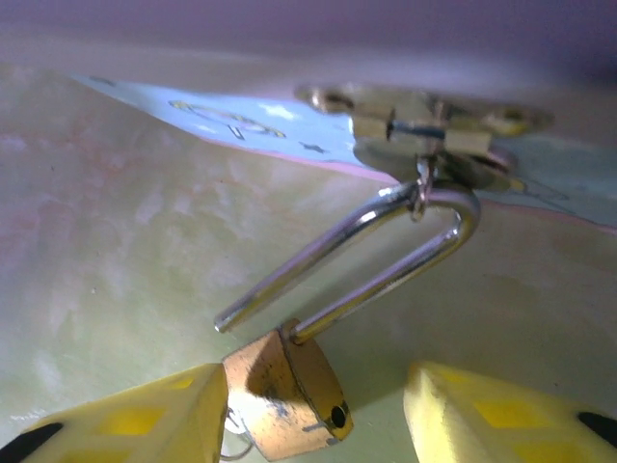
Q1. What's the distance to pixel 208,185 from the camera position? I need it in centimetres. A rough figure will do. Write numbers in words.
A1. Twelve centimetres

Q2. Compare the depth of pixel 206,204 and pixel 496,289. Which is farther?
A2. Pixel 206,204

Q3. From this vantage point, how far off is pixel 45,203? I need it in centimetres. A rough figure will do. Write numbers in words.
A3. Fifteen centimetres

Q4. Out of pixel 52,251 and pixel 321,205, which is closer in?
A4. Pixel 321,205

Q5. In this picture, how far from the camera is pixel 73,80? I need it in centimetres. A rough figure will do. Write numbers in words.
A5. Fifteen centimetres

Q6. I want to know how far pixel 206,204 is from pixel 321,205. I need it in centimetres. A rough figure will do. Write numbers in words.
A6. Four centimetres

